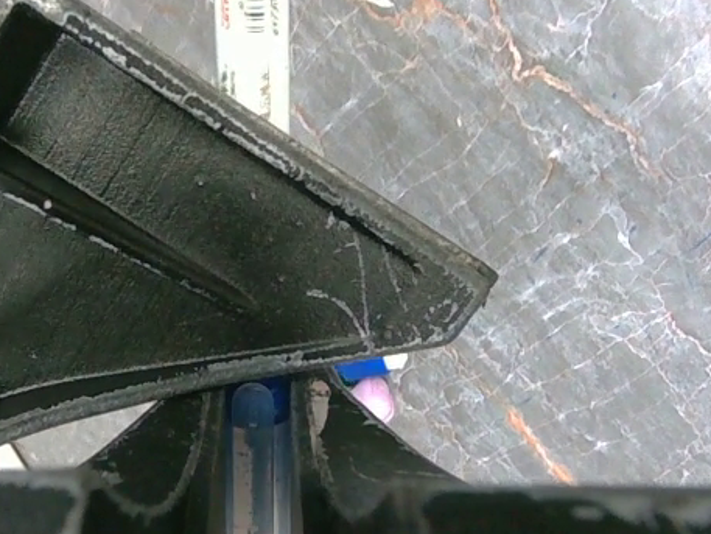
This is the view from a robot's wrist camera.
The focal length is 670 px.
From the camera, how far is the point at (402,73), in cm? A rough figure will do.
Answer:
28 cm
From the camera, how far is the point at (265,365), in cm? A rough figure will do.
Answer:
11 cm
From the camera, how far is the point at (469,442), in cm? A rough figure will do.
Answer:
34 cm
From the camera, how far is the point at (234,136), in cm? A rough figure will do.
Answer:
9 cm
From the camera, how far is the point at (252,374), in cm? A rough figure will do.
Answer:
11 cm
